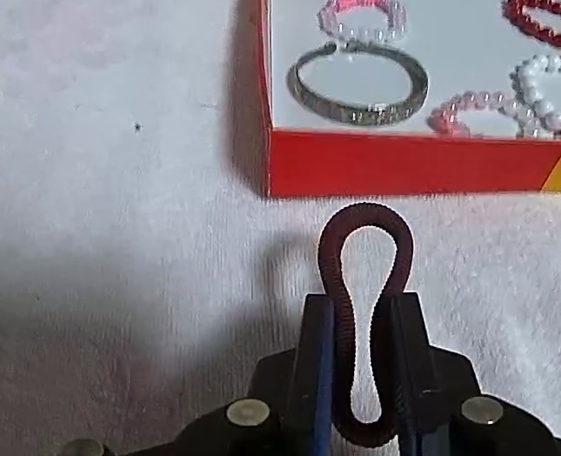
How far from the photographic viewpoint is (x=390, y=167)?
0.189 metres

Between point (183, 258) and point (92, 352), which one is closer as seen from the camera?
point (92, 352)

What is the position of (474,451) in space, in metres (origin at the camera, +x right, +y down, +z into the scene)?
(0.029, 0.036, 0.075)

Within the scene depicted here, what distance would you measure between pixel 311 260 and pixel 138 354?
67mm

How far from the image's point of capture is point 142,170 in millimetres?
210

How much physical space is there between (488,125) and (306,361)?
0.171m

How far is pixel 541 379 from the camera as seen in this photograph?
0.500 feet

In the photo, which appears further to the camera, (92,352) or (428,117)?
(428,117)

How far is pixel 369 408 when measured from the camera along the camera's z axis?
0.152 metres

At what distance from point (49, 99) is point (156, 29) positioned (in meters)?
0.080

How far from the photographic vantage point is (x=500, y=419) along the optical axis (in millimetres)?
76

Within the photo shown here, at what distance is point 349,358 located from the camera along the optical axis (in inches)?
5.05

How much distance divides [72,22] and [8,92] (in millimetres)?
74

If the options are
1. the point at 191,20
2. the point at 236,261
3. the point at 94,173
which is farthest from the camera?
the point at 191,20

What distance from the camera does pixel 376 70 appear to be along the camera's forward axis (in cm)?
25.1

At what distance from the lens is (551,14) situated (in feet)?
1.001

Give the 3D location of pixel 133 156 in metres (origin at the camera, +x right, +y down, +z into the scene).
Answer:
(-0.062, -0.029, 0.216)
